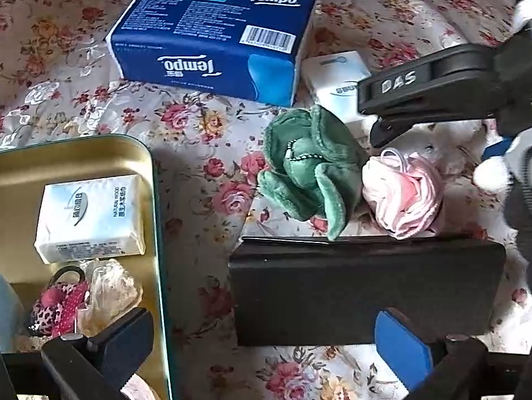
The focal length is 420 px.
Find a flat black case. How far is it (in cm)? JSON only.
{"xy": [366, 289], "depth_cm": 22.2}
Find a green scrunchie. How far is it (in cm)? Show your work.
Position in the image: (308, 171)
Edges: (286, 213), (339, 118)
Span in the image = √((339 - 286)² + (213 - 118)²) = 109 px
Real span ≈ 6.7 cm
Distance = focal length · real span / span in the image = 420 · 6.7 / 109 = 25.8 cm
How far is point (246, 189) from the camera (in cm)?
30.1
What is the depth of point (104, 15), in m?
0.389
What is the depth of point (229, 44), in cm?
28.5
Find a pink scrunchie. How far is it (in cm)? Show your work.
Position in the image: (402, 194)
Edges: (383, 150), (424, 231)
Span in the image = √((424 - 383)² + (231 - 150)²) = 91 px
Real span ≈ 5.2 cm
Distance = focal length · real span / span in the image = 420 · 5.2 / 91 = 24.0 cm
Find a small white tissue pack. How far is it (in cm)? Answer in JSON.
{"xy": [333, 76], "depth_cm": 31.1}
